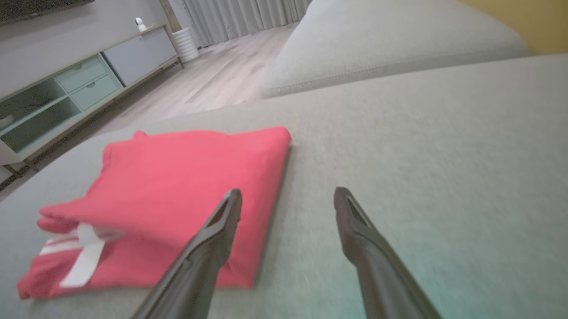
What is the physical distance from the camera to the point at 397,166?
0.556 ft

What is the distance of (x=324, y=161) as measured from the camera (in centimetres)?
19.5

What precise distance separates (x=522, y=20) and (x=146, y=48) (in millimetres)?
2762

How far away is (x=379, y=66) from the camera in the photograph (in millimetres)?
455

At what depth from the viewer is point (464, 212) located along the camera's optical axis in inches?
5.11

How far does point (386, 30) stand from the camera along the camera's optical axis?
0.519m

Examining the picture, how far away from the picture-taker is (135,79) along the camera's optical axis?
218.5cm

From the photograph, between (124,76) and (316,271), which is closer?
(316,271)

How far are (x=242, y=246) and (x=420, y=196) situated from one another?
0.115 meters

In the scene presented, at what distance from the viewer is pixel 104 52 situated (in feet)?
6.315

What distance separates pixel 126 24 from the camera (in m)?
2.498

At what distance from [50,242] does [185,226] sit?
0.165 m

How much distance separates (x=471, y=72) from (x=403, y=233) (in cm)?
24.8

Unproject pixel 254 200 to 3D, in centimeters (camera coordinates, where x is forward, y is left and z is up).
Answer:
(15.2, 2.0, -2.7)

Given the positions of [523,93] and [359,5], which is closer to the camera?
[523,93]

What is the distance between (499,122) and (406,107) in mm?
74

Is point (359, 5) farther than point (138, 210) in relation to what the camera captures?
Yes

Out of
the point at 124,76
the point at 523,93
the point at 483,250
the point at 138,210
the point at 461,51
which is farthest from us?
the point at 124,76

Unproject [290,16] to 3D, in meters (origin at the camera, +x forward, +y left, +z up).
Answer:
(3.172, -0.090, 1.894)

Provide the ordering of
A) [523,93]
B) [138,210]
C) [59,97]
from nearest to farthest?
[138,210] < [523,93] < [59,97]

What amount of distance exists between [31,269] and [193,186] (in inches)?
6.36

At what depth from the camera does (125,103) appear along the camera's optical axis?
2.304 meters

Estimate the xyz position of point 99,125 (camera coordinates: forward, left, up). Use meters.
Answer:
(1.956, 1.575, 0.290)
